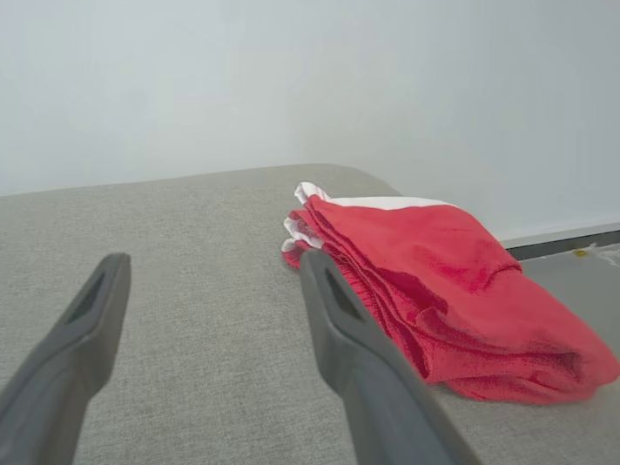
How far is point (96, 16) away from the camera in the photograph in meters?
0.468

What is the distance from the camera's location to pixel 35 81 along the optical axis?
1.550 feet

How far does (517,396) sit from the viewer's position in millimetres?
242

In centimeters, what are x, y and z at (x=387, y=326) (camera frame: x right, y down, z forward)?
(4.0, 4.9, 22.9)

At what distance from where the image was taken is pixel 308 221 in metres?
0.287

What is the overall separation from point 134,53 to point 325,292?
0.520 metres

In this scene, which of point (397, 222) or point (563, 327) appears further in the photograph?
point (397, 222)

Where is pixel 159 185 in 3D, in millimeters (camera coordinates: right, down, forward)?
(-155, -50, 424)

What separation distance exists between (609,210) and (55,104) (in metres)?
1.039

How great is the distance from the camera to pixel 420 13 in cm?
61.5

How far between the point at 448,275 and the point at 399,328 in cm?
7.2

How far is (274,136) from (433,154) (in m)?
0.273

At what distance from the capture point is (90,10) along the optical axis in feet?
1.520

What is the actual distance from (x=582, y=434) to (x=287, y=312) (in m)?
0.167

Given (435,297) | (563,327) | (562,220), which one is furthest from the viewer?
(562,220)

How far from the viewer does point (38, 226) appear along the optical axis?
322 mm

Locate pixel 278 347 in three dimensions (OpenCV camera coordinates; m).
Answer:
(-0.019, 0.067, 0.247)

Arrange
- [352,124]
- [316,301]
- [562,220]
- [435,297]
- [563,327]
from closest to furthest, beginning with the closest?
[316,301], [435,297], [563,327], [352,124], [562,220]

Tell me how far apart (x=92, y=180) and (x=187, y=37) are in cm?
22.8

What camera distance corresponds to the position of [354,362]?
0.261 ft

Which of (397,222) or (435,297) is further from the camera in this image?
(397,222)

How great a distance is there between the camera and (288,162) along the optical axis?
0.653m

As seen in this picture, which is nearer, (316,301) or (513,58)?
(316,301)
